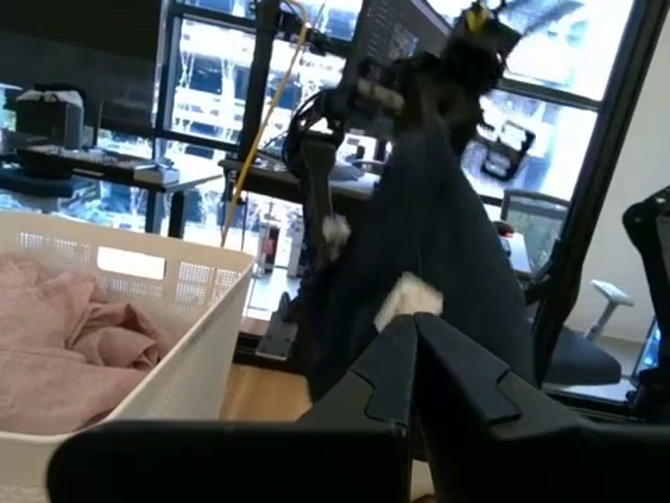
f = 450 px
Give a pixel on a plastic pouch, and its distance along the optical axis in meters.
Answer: I can't find the plastic pouch in this picture.
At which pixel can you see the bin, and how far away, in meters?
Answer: x=190, y=348, 0.342 meters
